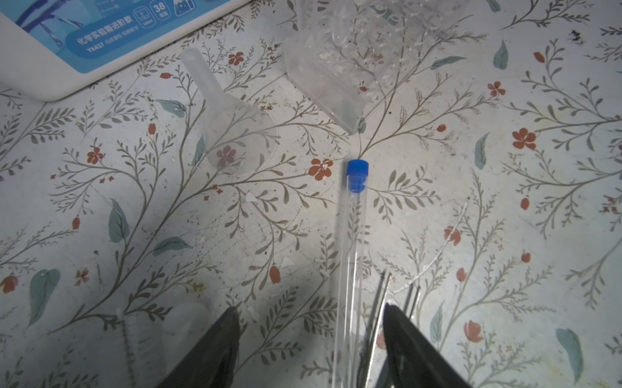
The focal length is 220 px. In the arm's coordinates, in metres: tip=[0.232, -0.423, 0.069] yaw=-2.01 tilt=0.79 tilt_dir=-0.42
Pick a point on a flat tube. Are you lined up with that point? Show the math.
Flat tube: pixel (350, 255)
Where the gripper would land if lowered straight down: (310, 303)
Offset right in the image ≈ 0.028 m
Offset up in the image ≈ 0.028 m
Image right, in the arm's axes = (cos(yaw), sin(yaw)) = (cos(-2.01), sin(-2.01)) = (-0.425, -0.905)
Image up, in the arm's axes = (-sin(yaw), cos(yaw)) = (0.905, -0.425)
Move = offset right × image right + offset up × image up = 0.028 × (-0.425, -0.905) + 0.028 × (0.905, -0.425) = (0.013, -0.037) m
Target = tip + move = (0.232, -0.423) + (0.013, -0.037) = (0.245, -0.460) m
Length of the move = √(0.013² + (-0.037)²) = 0.039 m
Lined up (within 0.02 m)? 0.039 ≥ 0.02, so no
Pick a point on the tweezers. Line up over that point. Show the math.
Tweezers: pixel (386, 282)
Where the gripper would land if lowered straight down: (310, 303)
Offset right in the image ≈ 0.051 m
Offset up in the image ≈ 0.012 m
Image right, in the arm's axes = (cos(yaw), sin(yaw)) = (cos(-2.01), sin(-2.01)) = (-0.425, -0.905)
Image up, in the arm's axes = (-sin(yaw), cos(yaw)) = (0.905, -0.425)
Move = offset right × image right + offset up × image up = 0.051 × (-0.425, -0.905) + 0.012 × (0.905, -0.425) = (-0.011, -0.051) m
Target = tip + move = (0.232, -0.423) + (-0.011, -0.051) = (0.221, -0.474) m
Length of the move = √((-0.011)² + (-0.051)²) = 0.052 m
Lined up before the move (within 0.02 m)? 0.052 ≥ 0.02, so no
